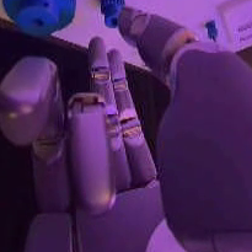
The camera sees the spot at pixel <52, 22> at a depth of 11.8 cm.
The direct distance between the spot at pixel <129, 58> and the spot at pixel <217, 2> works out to 14.7 cm.
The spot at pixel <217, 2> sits 13.4 cm from the camera.
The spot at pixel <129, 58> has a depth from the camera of 25.0 cm.
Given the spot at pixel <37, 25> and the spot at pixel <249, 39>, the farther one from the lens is the spot at pixel <249, 39>.
